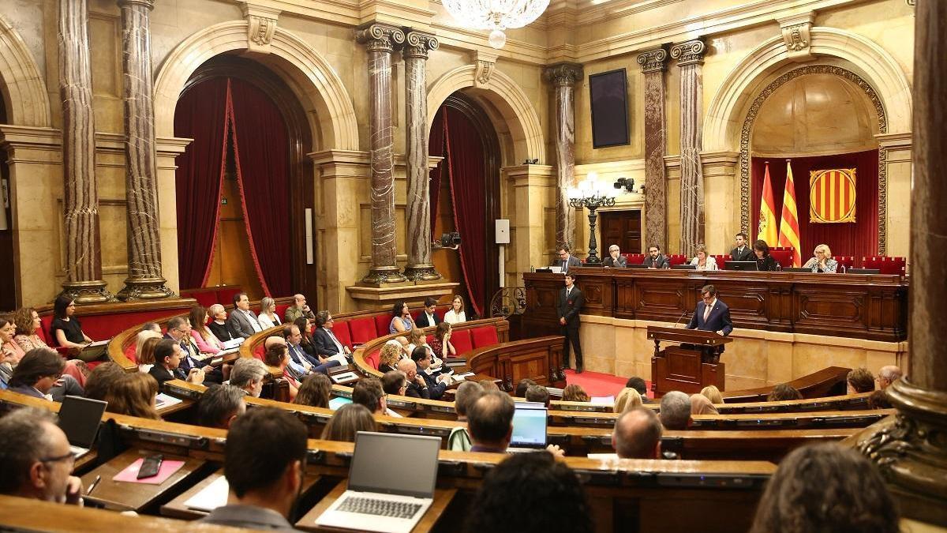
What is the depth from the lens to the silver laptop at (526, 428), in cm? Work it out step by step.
Edge pixels: (528, 402), (528, 448)
Actual span across the view: about 20.7 cm
Span in the image = 448 - 402 = 46 px
Focal length: about 740 px
Depth = focal length * actual span / span in the image = 740 * 20.7 / 46 = 333.0 cm
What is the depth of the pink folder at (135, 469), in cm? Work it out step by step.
Edge pixels: (112, 479), (185, 463)
Actual span across the view: about 29.0 cm
Span in the image = sqrt((185 - 112)^2 + (479 - 463)^2) = 75 px
Depth = focal length * actual span / span in the image = 740 * 29.0 / 75 = 286.1 cm
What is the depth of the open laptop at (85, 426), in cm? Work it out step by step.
Edge pixels: (79, 396), (79, 457)
Actual span across the view: about 25.8 cm
Span in the image = 457 - 396 = 61 px
Depth = focal length * actual span / span in the image = 740 * 25.8 / 61 = 313.0 cm
